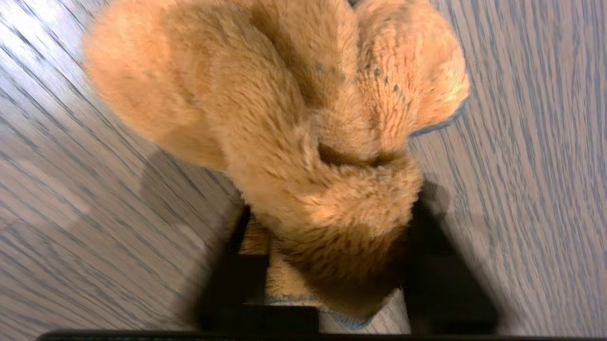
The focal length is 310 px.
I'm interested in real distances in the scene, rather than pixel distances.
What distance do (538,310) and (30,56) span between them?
319 millimetres

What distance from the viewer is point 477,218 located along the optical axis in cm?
16.5

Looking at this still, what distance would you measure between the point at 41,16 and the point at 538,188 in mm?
229

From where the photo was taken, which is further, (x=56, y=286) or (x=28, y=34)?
(x=56, y=286)

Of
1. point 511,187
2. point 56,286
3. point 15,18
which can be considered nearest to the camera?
point 15,18

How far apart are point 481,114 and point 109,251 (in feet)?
0.587

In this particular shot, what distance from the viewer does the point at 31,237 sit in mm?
127

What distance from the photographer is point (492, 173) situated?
6.05 inches

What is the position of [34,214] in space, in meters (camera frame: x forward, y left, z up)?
(0.123, 0.108, -0.018)

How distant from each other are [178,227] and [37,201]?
0.054 meters

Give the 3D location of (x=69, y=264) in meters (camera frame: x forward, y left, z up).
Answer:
(0.135, 0.104, -0.042)

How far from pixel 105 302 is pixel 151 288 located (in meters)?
0.024

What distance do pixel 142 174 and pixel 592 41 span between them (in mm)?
200

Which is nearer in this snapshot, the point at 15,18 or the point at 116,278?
the point at 15,18

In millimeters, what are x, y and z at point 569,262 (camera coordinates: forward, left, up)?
(197, -179, -61)

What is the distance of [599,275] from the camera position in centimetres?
21.0

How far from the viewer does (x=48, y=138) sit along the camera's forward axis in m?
0.110

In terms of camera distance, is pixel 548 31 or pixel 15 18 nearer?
pixel 15 18

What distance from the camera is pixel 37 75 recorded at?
10.3cm

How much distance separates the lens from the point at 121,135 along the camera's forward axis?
0.382ft

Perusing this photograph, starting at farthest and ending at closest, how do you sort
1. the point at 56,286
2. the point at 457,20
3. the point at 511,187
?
the point at 511,187 → the point at 56,286 → the point at 457,20

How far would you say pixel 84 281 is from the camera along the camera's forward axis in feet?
0.461

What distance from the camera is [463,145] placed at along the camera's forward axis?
0.468 ft
